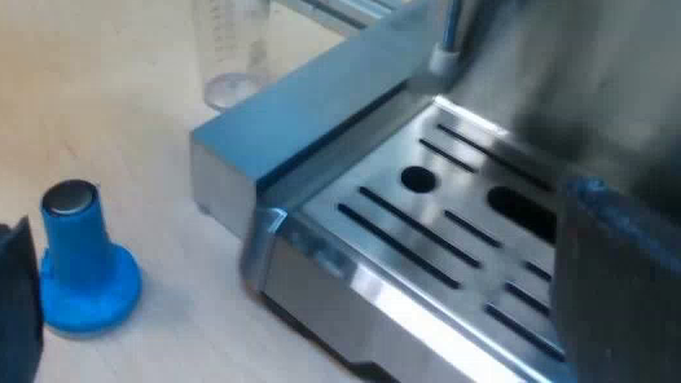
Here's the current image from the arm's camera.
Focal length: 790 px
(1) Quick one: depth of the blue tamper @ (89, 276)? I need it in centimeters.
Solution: Approximately 36.3 centimeters.
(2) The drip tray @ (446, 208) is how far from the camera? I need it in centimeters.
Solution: 36.1 centimeters or so.
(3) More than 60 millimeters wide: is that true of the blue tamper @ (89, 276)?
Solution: nope
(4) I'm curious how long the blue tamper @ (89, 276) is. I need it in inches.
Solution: I'd put the blue tamper @ (89, 276) at 2.8 inches.
